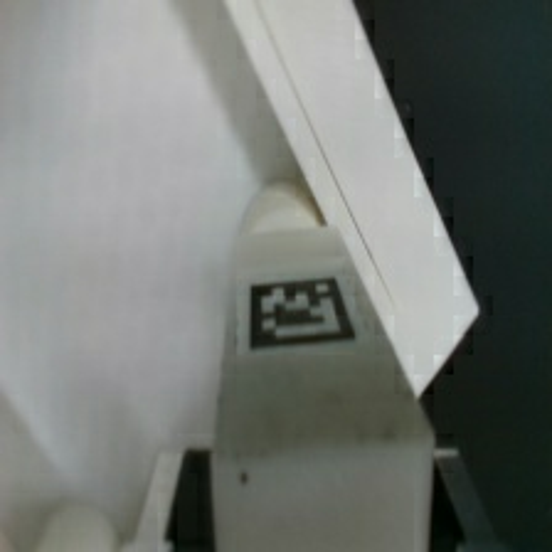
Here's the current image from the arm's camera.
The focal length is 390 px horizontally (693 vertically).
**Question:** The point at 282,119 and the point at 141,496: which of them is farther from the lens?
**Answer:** the point at 141,496

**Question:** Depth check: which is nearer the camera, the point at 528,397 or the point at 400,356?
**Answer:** the point at 400,356

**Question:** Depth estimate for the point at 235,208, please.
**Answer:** 0.145m

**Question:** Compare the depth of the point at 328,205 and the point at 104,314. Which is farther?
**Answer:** the point at 104,314

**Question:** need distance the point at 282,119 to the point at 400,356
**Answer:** 0.058m

